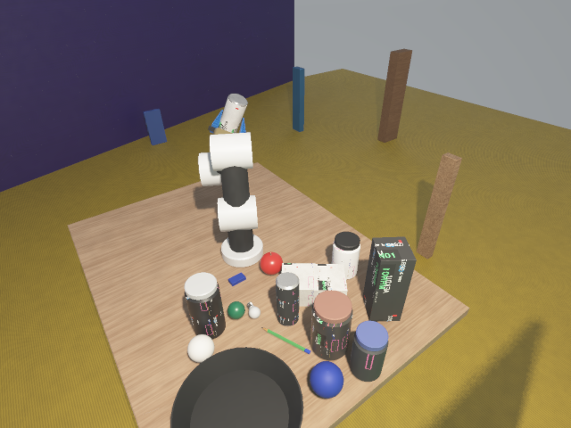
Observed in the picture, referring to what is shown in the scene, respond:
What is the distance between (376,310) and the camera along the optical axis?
0.81 metres

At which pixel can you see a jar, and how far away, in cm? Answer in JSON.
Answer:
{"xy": [368, 350], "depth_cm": 65.9}

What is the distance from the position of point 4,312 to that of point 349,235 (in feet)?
6.87

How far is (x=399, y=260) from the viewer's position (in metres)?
0.72

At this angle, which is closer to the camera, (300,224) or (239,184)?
(239,184)

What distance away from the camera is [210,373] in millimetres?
717

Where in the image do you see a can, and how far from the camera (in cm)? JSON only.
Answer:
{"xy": [233, 112], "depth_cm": 114.8}

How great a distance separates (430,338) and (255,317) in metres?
0.41

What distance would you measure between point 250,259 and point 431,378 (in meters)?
1.18

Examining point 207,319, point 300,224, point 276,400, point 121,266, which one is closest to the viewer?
point 276,400

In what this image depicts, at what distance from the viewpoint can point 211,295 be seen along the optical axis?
730 mm

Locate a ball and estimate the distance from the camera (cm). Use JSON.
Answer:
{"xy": [326, 379], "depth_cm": 65.9}

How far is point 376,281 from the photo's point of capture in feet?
2.51

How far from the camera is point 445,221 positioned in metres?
2.59

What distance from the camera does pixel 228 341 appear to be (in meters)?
0.80

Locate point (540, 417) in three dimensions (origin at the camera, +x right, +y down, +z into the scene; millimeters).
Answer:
(1070, 856, 1468)

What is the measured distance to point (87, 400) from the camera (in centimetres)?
155.6

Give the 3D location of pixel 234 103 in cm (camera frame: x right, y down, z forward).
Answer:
(-16.5, -35.5, 112.7)

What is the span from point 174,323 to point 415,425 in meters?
1.18

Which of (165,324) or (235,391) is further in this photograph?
(165,324)
